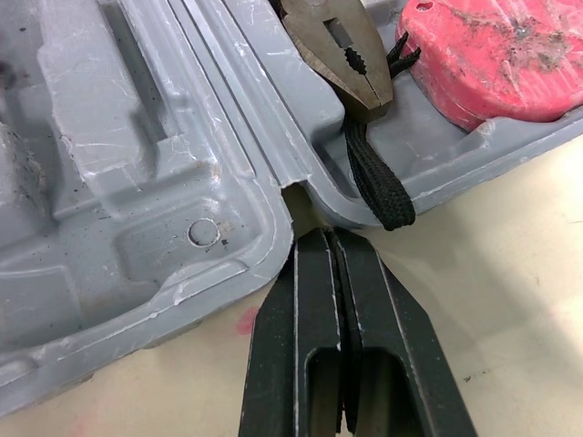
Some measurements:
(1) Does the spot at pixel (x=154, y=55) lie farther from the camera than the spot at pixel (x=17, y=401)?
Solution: yes
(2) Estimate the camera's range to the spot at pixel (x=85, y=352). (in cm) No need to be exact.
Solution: 7 cm
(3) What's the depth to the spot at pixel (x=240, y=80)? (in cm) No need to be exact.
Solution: 10 cm
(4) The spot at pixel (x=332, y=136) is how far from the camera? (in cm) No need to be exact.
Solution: 11 cm
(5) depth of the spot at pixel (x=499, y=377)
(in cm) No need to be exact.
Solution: 10 cm
